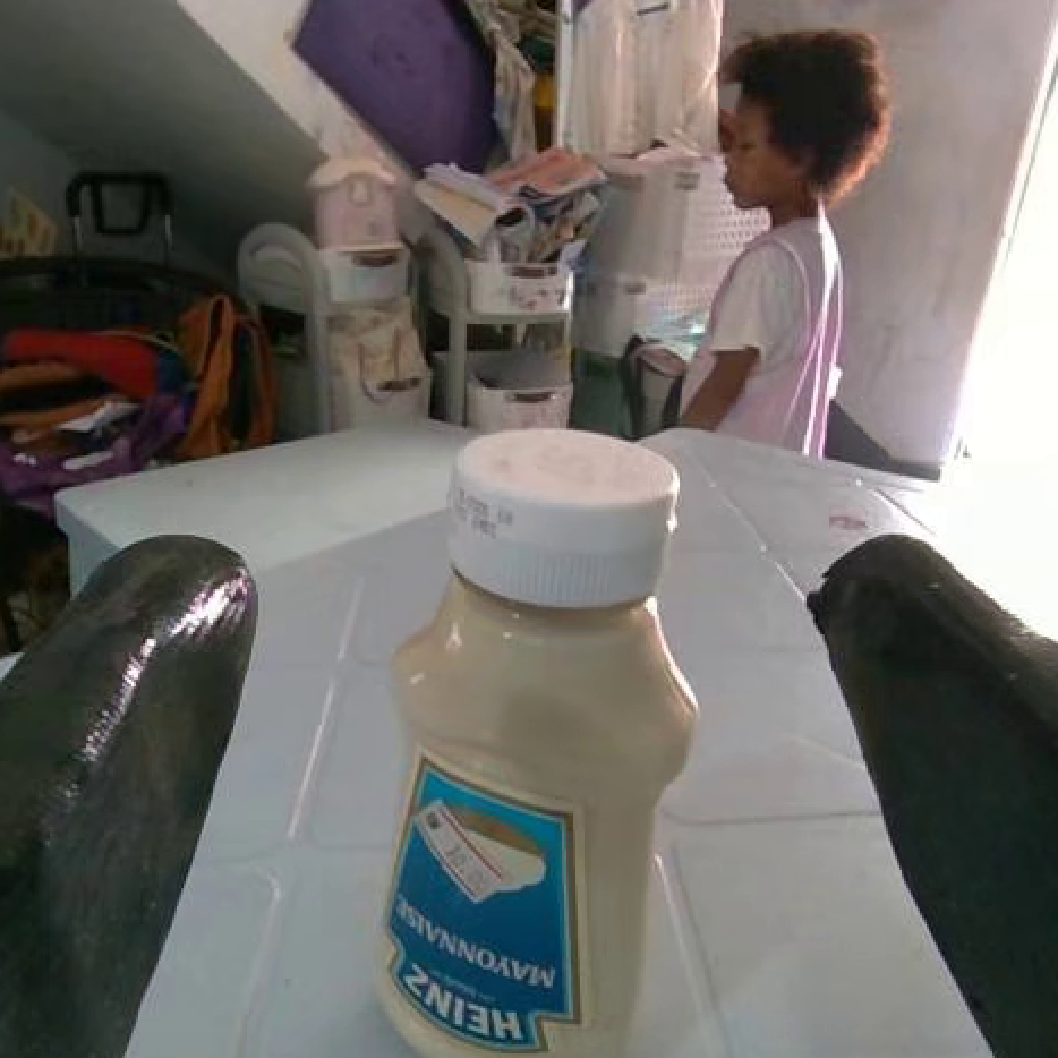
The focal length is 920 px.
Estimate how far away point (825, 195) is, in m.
1.144
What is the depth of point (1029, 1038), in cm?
7.1
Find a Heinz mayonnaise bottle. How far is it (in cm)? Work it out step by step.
Position in the image: (538, 794)
Endpoints: (411, 752), (682, 766)
Apparent size = sqrt((682 - 411)^2 + (766 - 752)^2) = 271 px
True size: about 5.0 cm
Distance from the camera = focal length * true size / apparent size = 920 * 5.0 / 271 = 17.0 cm
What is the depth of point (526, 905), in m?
0.166
